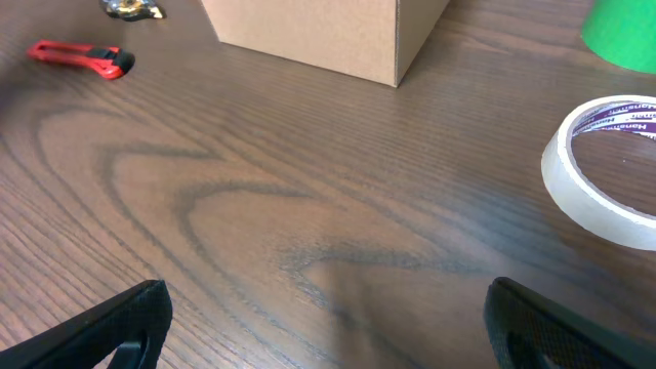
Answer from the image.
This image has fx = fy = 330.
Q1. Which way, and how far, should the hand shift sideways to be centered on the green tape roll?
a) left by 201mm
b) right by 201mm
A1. b

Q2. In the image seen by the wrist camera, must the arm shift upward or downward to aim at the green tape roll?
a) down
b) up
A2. b

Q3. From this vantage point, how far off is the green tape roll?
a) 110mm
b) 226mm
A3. b

